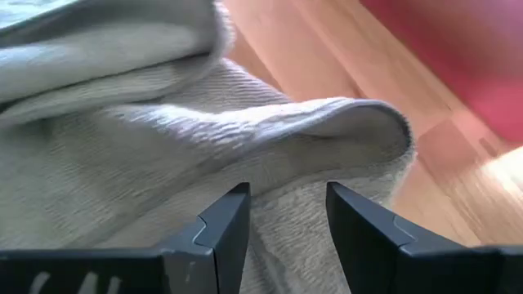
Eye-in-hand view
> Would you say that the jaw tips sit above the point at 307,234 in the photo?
Yes.
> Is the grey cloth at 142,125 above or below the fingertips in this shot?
The grey cloth at 142,125 appears above the fingertips in the shot.
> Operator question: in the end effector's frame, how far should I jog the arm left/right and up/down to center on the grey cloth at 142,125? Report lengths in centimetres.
To line the gripper up with the grey cloth at 142,125 in its own frame, it should move 6.6 centimetres left and 2.3 centimetres up.
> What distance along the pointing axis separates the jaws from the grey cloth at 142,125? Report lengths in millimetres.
Along the gripper's pointing direction, the grey cloth at 142,125 lies ahead of the fingertips by 21 millimetres.
